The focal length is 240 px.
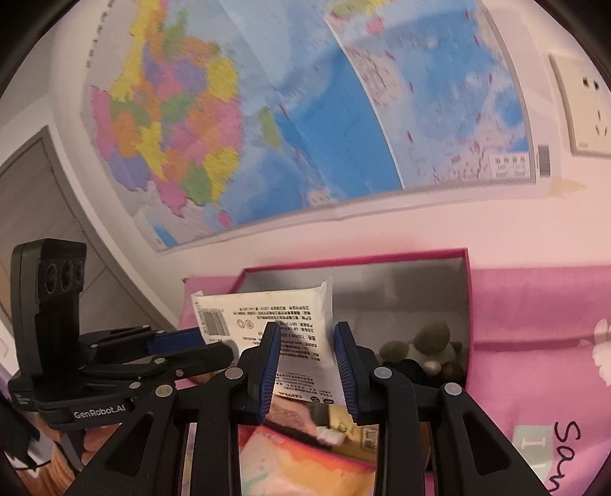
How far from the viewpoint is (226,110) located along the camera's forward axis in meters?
0.210

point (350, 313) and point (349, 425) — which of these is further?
point (350, 313)

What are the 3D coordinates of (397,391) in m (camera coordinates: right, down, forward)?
(0.030, 0.041, 0.066)

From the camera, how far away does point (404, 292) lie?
23.2cm

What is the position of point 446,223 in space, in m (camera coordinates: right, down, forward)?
(0.134, -0.043, 0.195)

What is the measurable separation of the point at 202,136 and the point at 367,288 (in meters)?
0.281

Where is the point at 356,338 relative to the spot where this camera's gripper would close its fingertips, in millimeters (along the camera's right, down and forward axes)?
(56, 45, 134)

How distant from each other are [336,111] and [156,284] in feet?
3.892

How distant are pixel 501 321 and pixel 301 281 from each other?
9.55 inches

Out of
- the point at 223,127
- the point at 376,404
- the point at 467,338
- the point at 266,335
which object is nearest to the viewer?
the point at 376,404

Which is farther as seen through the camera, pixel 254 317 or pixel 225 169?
pixel 225 169

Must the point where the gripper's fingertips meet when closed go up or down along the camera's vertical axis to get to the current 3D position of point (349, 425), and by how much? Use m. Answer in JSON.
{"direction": "down", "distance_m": 0.063}

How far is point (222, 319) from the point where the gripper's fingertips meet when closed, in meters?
0.064

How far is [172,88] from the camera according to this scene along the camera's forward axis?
20.7 centimetres

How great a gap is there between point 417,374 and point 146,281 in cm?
145.3

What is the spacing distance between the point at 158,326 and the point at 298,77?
5.067 ft

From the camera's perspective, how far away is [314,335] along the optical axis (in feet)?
0.375

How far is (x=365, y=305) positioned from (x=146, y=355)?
0.781 feet

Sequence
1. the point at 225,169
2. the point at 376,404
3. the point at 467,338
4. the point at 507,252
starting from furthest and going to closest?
1. the point at 225,169
2. the point at 507,252
3. the point at 467,338
4. the point at 376,404

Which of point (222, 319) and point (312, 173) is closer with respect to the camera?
point (222, 319)

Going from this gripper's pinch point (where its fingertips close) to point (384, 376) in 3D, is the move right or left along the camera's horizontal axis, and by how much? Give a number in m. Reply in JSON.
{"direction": "right", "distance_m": 0.026}

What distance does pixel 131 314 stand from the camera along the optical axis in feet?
3.654

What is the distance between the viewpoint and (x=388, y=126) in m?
0.161

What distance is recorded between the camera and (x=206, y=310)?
160 millimetres

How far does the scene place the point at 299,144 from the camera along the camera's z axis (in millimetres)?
209

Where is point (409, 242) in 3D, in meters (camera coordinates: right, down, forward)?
(0.108, -0.028, 0.233)

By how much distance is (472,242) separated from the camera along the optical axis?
0.191m
